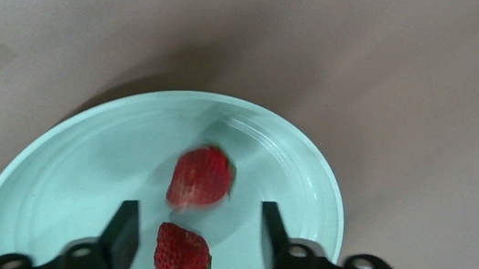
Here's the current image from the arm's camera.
In its own camera frame, must the tool tip rise or drop to point straight at the red strawberry @ x=181, y=254? -> Down.
What translation, sideways and vertical only, points the jaws at the mint-green plate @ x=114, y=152, in inches? Roughly is fine. -> Translate 2 inches to the left and 1 inch up.
Is the red strawberry @ x=181, y=254 leftward or rightward of the gripper? -> Left, I think.
how far forward must the claw go to be level with the red strawberry @ x=181, y=254
Measure in inches. Roughly is fine. -> 1 inch along the approach axis.
